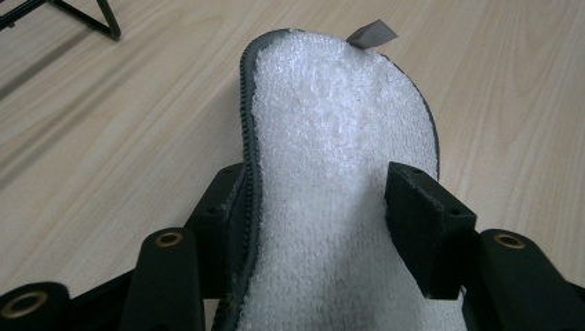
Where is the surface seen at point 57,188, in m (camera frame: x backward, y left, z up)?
(-0.120, 0.095, -0.009)

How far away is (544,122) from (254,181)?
0.17 metres

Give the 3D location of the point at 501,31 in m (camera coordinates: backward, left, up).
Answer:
(-0.193, -0.137, 0.087)

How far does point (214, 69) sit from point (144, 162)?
0.06m

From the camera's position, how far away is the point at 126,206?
120 mm

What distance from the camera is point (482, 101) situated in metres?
0.17

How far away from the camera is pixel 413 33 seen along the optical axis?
0.596ft

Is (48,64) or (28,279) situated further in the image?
(48,64)

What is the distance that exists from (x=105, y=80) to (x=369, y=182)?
0.13 m

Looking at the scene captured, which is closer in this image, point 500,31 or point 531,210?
point 531,210

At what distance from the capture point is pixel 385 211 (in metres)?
0.10

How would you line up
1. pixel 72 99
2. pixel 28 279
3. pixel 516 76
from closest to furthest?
pixel 28 279 → pixel 72 99 → pixel 516 76

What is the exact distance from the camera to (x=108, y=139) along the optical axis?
5.15 inches

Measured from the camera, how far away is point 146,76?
14.7cm

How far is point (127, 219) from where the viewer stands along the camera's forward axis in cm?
11.8

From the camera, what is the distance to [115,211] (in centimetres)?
11.9

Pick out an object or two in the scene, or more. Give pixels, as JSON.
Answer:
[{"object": "small grey tag", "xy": [373, 33]}]
